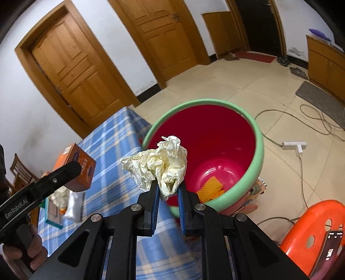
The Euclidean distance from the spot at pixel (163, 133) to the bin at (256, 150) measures 217mm.
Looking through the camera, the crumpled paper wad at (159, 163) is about 107mm away.
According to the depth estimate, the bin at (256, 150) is 151mm from the camera.
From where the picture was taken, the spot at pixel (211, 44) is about 1600mm away.
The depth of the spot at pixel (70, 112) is 1467mm.
